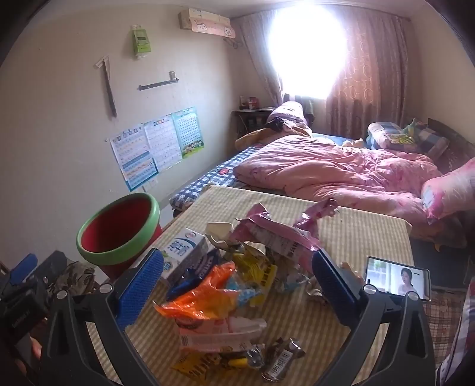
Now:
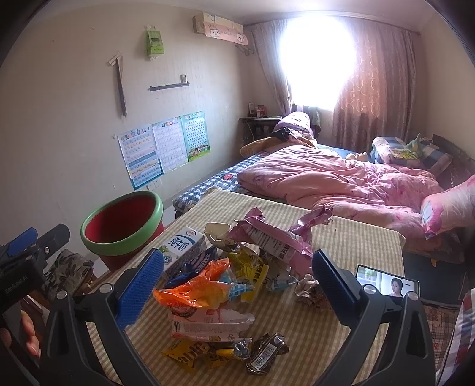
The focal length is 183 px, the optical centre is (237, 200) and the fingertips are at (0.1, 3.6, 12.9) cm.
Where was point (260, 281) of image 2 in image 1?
[269, 283]
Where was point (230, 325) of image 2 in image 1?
[241, 335]
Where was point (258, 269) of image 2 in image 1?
[265, 270]
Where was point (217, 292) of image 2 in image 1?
[224, 301]
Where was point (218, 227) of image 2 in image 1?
[220, 228]
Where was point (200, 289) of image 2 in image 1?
[206, 300]
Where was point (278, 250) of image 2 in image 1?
[286, 248]
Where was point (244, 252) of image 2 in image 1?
[249, 253]
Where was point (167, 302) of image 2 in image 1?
[171, 315]
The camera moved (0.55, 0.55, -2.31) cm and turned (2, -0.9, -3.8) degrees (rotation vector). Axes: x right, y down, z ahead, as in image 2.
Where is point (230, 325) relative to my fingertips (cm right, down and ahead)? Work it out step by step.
Same point in image 1: (241, 335)
Lens distortion: too large to triangulate
Depth ≈ 18.4 cm
Right of the camera ≈ -0.9 cm
Down from the camera ≈ 15.2 cm
From the fingertips = (right, down, depth) − fingertips = (-0.9, 15.2, 18.4) − (0.1, 3.6, 12.9) = (-1.0, 11.6, 5.5) cm
Between the fingers? no
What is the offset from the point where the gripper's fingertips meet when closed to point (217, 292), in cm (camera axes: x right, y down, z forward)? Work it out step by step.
Same point in image 1: (224, 301)
Lens distortion: too large to triangulate
Depth ≈ 19.5 cm
Right of the camera ≈ -2.4 cm
Down from the camera ≈ 10.9 cm
From the fingertips = (right, down, depth) − fingertips = (-2.4, 10.9, 19.5) − (0.1, 3.6, 12.9) = (-2.5, 7.3, 6.6) cm
Between the fingers? no
